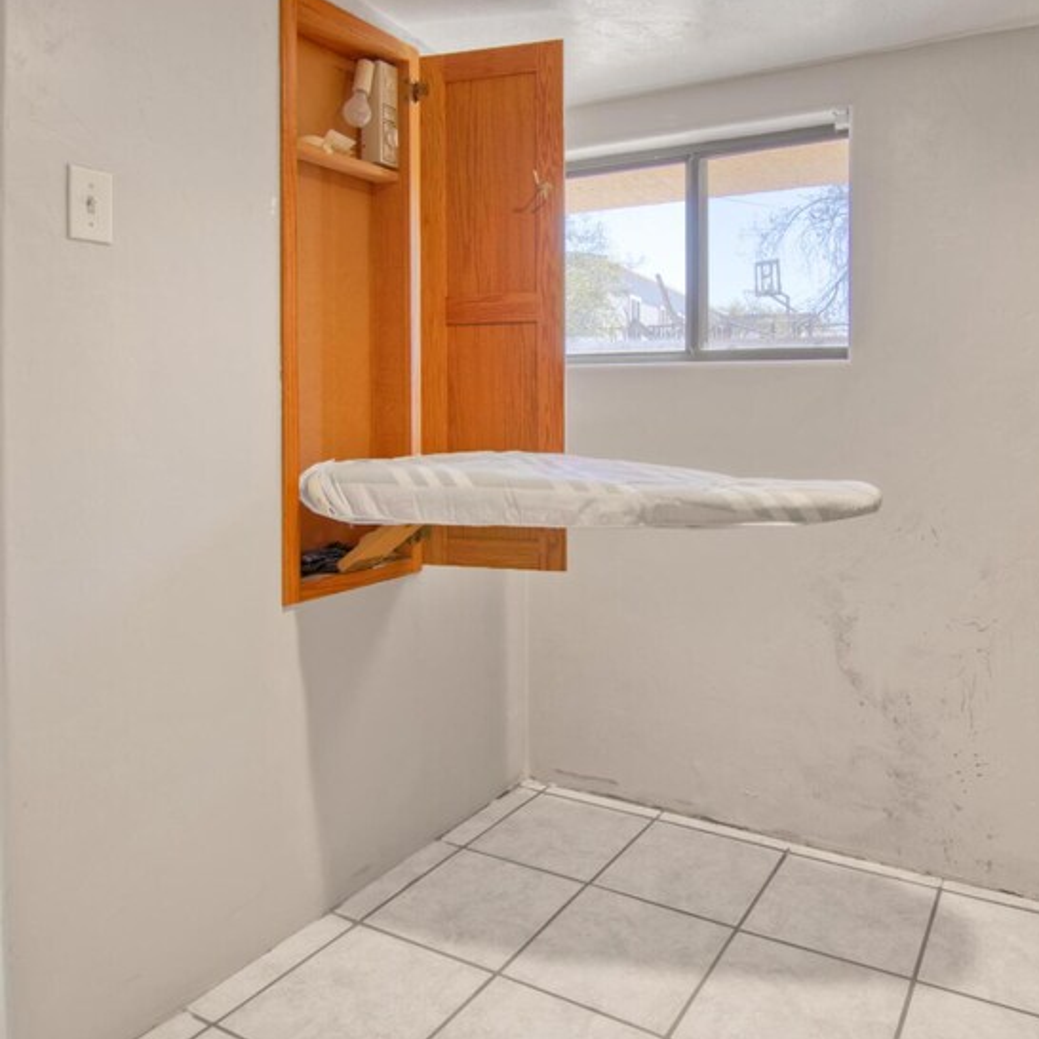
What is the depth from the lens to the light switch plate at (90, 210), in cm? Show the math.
Edge pixels: (90, 168), (90, 243)
Physical size across the view ≈ 13.7 cm
Size in the image = 243 - 168 = 75 px
Focal length ≈ 890 px
Distance = focal length * physical size / size in the image = 890 * 13.7 / 75 = 162.6 cm
